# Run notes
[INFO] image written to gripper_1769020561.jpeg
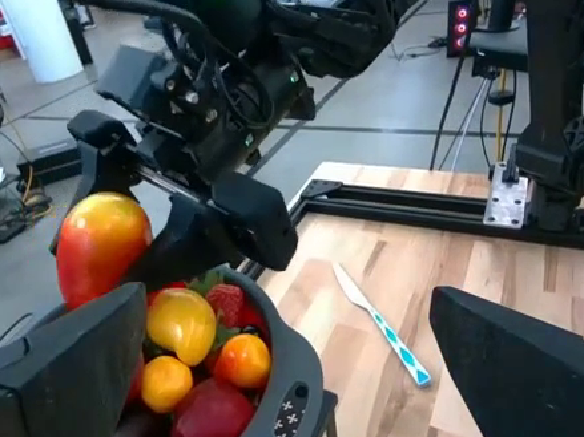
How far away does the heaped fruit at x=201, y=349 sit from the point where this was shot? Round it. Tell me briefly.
Roughly 0.25 meters.
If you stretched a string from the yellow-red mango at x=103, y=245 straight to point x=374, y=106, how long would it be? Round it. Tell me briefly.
Somewhere around 3.32 meters.
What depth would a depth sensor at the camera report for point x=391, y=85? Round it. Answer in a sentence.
It's roughly 3.65 meters from the lens.
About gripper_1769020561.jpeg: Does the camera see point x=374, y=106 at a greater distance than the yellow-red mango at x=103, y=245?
yes
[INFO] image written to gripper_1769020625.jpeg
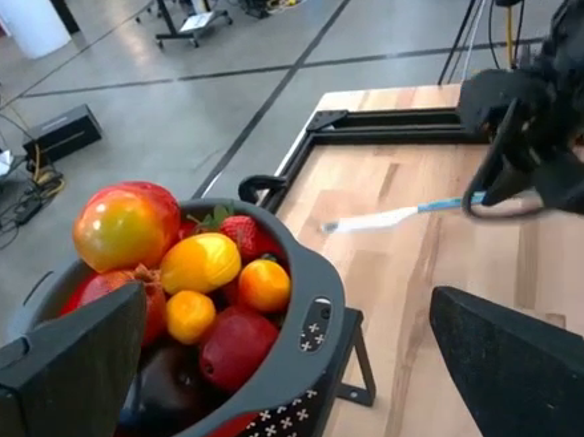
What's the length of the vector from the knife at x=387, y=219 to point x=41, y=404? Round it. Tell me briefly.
~0.55 meters
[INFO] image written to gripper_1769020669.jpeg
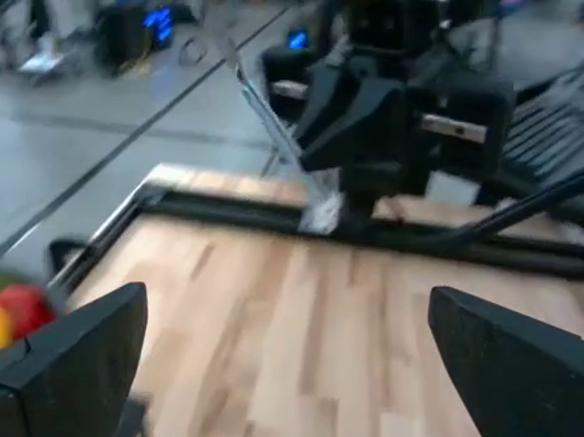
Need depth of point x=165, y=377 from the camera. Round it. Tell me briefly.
About 0.46 meters.
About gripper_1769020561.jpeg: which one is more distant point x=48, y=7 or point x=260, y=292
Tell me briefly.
Farther: point x=48, y=7
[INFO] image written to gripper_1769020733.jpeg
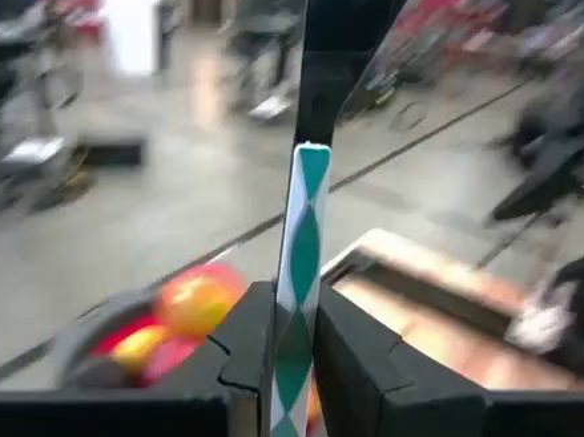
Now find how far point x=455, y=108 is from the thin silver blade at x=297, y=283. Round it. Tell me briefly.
Estimated: 5.66 meters.
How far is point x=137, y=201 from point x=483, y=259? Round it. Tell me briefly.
Roughly 2.17 meters in a straight line.
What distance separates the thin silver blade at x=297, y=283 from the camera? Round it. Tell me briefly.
Estimated at 0.09 meters.
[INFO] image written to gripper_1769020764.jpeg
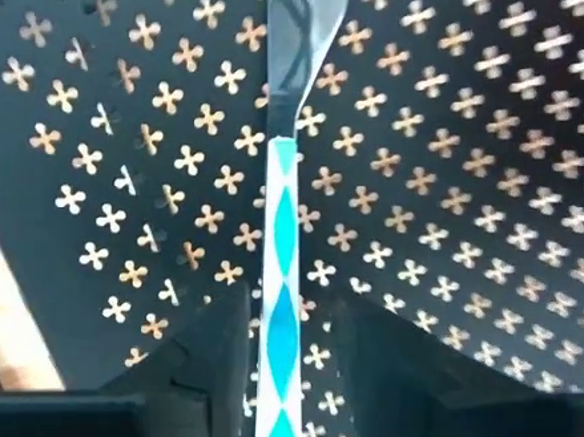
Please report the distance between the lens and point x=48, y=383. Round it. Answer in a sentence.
The depth is 0.25 meters.
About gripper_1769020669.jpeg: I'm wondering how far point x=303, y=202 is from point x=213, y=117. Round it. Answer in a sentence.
It comes to 2.75 meters.
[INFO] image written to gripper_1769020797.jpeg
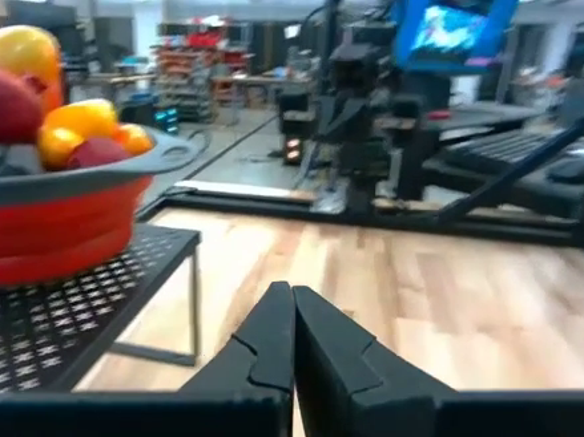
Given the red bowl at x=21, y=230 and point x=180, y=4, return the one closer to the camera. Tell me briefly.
Closer: the red bowl at x=21, y=230
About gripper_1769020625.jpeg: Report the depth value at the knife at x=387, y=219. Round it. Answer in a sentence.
I'd estimate 0.58 meters.
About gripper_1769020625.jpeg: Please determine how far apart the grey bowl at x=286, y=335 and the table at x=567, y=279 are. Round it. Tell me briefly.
Roughly 0.36 meters in a straight line.
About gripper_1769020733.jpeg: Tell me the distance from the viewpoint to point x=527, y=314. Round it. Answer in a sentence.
Point x=527, y=314 sits about 0.74 meters away.
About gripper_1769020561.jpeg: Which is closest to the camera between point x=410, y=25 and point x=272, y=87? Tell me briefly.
Point x=272, y=87, it seems.
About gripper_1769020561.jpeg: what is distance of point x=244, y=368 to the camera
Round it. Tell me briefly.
Close to 0.24 meters.
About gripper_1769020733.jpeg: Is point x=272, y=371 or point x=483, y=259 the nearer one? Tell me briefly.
Going with point x=272, y=371.
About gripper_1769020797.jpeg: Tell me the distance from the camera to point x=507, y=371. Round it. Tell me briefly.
Roughly 0.39 meters.
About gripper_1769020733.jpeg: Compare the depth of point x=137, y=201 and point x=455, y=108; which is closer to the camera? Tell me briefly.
Point x=137, y=201, by the look of it.
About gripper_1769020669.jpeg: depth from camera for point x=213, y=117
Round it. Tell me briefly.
Estimated at 3.34 meters.
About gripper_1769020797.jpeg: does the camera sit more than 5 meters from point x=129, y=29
no
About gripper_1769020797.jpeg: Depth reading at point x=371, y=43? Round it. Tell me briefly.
Approximately 0.53 meters.
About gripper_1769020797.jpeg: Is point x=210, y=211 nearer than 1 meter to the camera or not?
yes
